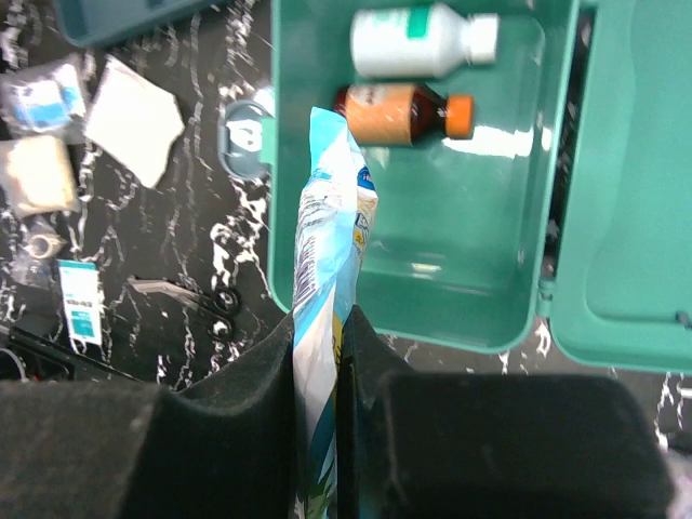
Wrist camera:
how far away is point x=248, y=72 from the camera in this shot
15.2 in.
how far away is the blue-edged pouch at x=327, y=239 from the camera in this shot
5.4 in.
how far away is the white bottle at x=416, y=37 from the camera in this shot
11.2 in.
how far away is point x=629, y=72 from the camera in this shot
8.0 in.
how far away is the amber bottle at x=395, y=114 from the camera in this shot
11.8 in.
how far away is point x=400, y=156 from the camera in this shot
13.7 in.
